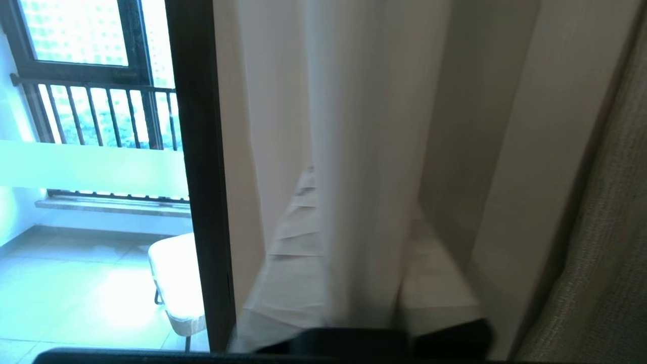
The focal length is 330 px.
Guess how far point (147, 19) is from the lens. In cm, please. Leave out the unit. 183.1
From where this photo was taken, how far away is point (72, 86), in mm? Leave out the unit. 1964
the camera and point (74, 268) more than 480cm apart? No
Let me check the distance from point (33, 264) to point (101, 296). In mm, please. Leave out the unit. 609
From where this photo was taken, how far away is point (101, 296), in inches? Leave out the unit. 71.9
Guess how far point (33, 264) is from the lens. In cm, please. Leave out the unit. 201.0
